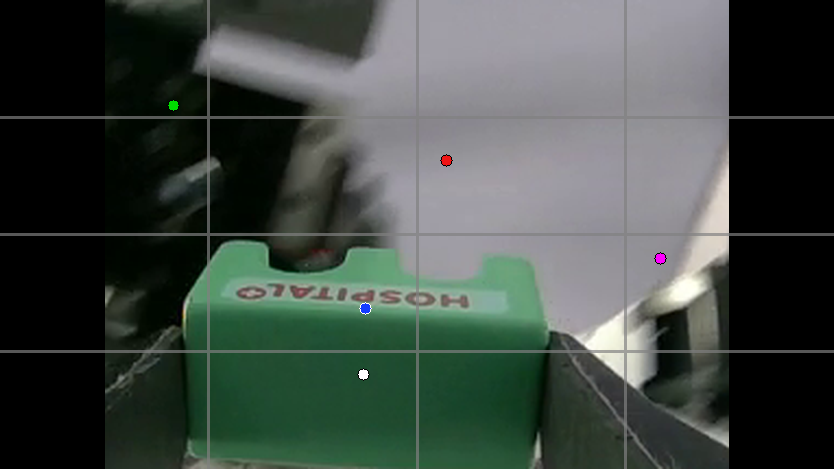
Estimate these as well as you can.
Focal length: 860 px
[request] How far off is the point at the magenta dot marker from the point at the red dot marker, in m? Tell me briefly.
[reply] Looks like 0.218m.
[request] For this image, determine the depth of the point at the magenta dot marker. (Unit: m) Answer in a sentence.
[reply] I'd say 0.776m.
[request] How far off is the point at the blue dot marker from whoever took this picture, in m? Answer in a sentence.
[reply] The point at the blue dot marker sits about 0.139m away.
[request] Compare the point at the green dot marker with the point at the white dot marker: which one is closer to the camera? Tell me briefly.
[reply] The point at the white dot marker, it seems.
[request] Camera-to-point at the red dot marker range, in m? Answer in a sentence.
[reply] It's roughly 0.723m from the lens.
